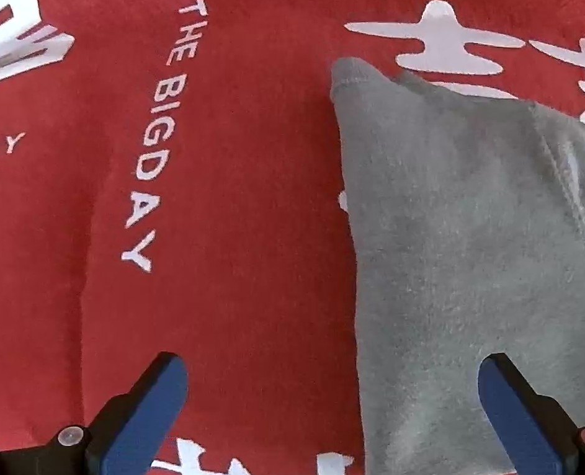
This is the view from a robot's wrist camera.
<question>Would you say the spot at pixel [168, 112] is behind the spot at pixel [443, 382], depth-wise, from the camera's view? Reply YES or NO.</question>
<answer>YES</answer>
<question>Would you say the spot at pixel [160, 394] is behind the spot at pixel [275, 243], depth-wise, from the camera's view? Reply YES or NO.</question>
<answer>NO</answer>
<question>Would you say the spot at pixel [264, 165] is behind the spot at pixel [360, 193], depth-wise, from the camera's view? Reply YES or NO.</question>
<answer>YES</answer>
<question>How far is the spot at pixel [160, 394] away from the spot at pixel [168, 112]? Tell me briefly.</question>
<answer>About 297 millimetres apart.</answer>
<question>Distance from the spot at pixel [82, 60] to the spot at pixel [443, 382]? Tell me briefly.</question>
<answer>About 495 millimetres, straight-line.</answer>
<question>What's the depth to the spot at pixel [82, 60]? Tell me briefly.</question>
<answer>Estimated at 382 millimetres.</answer>
